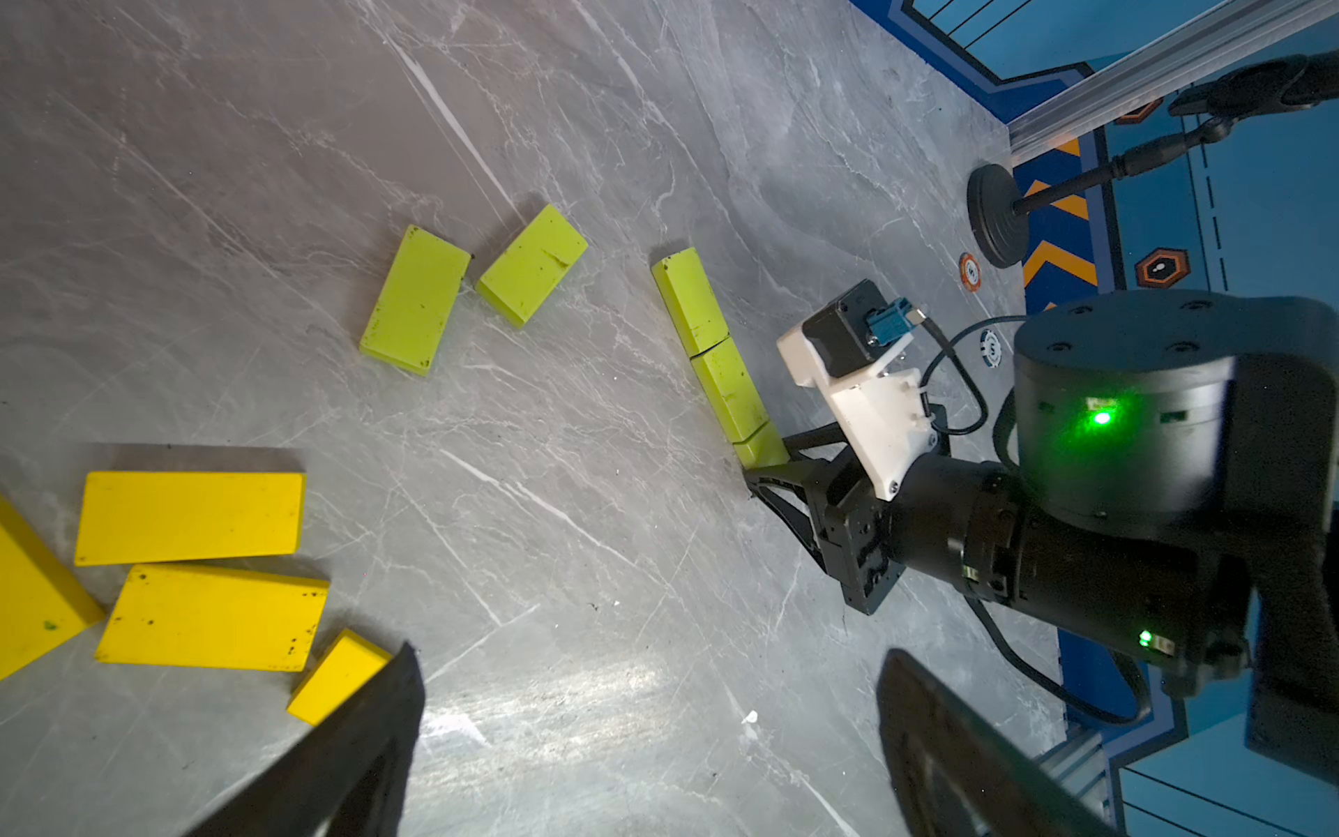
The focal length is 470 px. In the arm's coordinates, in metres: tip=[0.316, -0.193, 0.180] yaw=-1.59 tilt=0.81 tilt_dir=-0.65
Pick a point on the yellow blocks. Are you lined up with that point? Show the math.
Yellow blocks: pixel (188, 518)
Where the gripper would land if it went straight down: (481, 567)
Offset right in the picture ~ -0.107 m
Offset up in the picture ~ 0.026 m
Picture right, in the arm's axes = (cos(yaw), sin(yaw)) = (cos(-1.59), sin(-1.59)) = (-0.019, -1.000)
Picture up, in the arm's axes = (-sin(yaw), cos(yaw)) = (1.000, -0.019)
Move = offset right * picture right + offset up * picture up = -0.107 * (-0.019, -1.000) + 0.026 * (1.000, -0.019) = (0.028, 0.107) m
New position = tip + move = (0.316, -0.193) + (0.028, 0.107) = (0.344, -0.086) m
Length of the move = sqrt(0.028**2 + 0.107**2) = 0.111 m
Lined up (within 0.02 m)? 0.111 >= 0.02, so no
